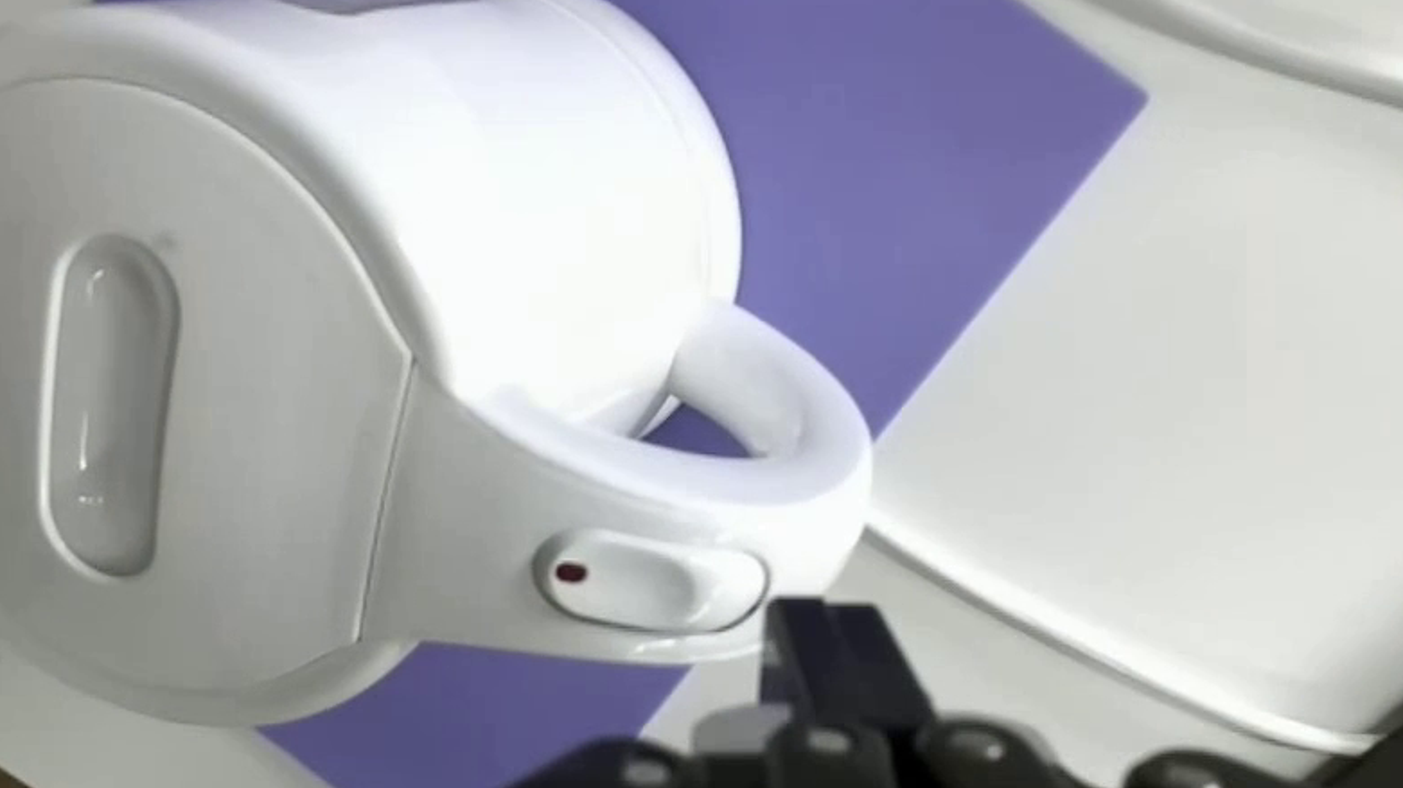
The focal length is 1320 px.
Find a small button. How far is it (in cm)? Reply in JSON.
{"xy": [622, 578], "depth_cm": 20.6}
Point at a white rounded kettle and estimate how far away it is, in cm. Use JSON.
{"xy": [254, 279], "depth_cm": 19.9}
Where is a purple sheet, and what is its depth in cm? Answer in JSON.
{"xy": [917, 112], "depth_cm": 33.0}
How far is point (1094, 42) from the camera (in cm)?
31.2
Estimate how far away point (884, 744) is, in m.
0.129
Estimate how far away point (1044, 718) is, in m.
0.379
